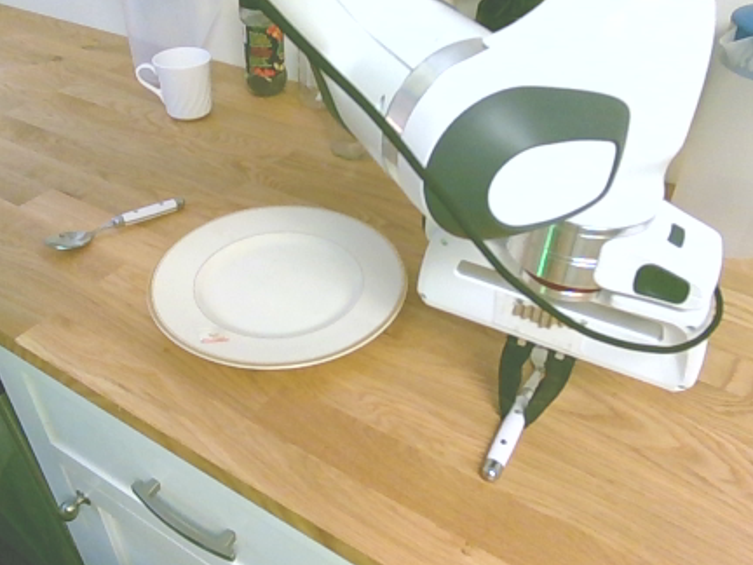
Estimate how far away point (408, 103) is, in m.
0.338
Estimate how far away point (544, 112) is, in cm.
31.0
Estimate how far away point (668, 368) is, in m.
0.446
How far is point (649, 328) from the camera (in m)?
0.440
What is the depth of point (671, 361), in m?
0.441
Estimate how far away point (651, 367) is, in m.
0.451
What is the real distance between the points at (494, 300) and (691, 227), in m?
0.132
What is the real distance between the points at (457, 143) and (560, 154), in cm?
4.9
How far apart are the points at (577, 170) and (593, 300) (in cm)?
14.8
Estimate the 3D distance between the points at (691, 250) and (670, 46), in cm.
13.3
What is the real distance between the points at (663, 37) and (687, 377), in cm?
22.3
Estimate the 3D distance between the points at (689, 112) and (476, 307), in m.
0.196
